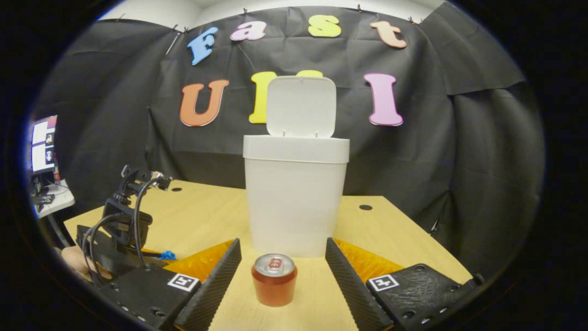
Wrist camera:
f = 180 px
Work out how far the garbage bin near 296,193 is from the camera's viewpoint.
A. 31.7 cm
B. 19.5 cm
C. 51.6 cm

A

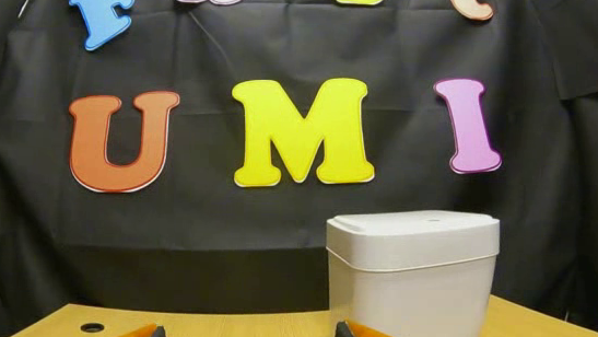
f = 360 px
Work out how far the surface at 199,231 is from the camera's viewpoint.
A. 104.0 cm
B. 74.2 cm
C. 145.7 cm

B

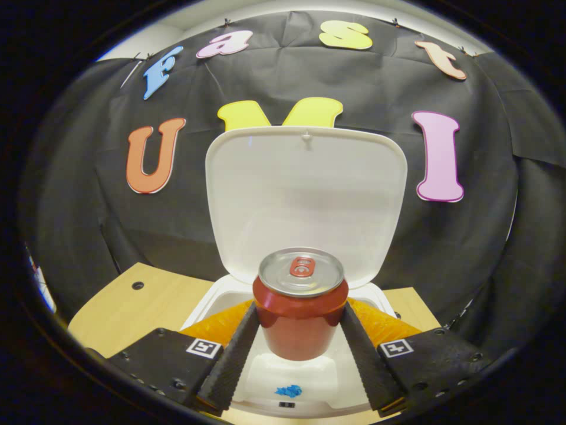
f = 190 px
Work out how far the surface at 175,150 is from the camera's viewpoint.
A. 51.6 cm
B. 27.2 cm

A

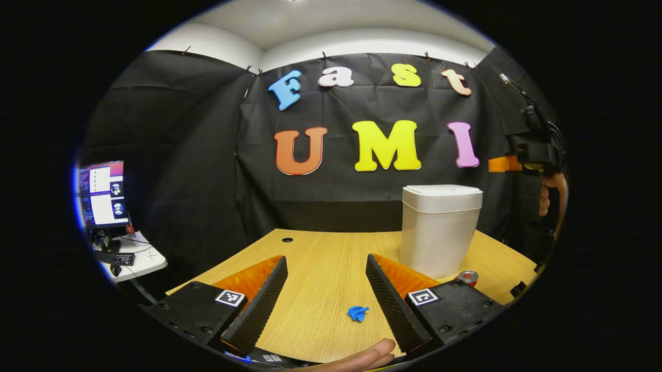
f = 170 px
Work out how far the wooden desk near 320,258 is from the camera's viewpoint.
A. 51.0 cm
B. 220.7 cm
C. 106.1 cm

A

